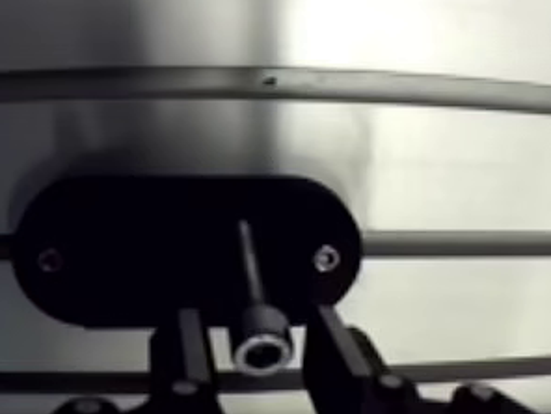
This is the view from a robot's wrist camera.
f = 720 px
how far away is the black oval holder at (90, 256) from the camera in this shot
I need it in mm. 201
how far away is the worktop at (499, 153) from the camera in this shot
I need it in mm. 224
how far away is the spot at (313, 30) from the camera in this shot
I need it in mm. 200
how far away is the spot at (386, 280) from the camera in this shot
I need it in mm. 233
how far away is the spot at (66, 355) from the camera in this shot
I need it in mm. 222
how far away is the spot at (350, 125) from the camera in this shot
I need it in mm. 212
